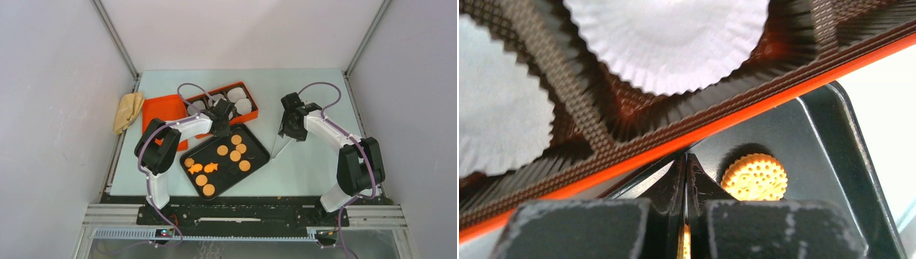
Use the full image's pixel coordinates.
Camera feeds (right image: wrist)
Depth to the spot at (x=797, y=130), please. Tell me briefly.

Estimated at 16.1 cm.

Depth to the spot at (x=776, y=194), please. Tell me briefly.

Estimated at 16.4 cm.

Depth to the spot at (x=724, y=186), please. Tell me briefly.

Estimated at 15.9 cm.

Depth to the spot at (x=834, y=125), please. Tell me briefly.

Estimated at 14.9 cm.

Depth to the spot at (x=808, y=144), please. Tell me briefly.

Estimated at 16.7 cm.

Depth to the spot at (x=772, y=153), please. Tell me briefly.

Estimated at 16.4 cm.

Say the depth of the spot at (x=550, y=220). Tell me briefly.

Close to 3.2 cm.

